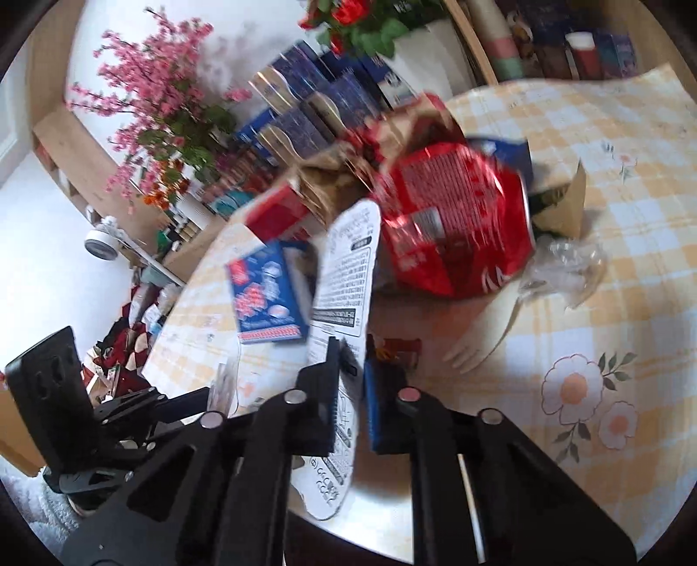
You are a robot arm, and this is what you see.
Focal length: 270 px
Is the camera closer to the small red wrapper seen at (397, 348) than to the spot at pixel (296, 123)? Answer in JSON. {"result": true}
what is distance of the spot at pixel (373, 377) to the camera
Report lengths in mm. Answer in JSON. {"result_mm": 89}
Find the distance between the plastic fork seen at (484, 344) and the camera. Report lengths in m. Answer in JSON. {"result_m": 0.15}
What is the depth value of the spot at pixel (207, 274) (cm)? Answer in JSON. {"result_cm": 55}
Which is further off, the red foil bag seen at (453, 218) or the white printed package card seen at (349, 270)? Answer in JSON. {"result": "red foil bag"}
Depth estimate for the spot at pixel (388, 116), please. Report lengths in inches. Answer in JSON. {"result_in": 8}
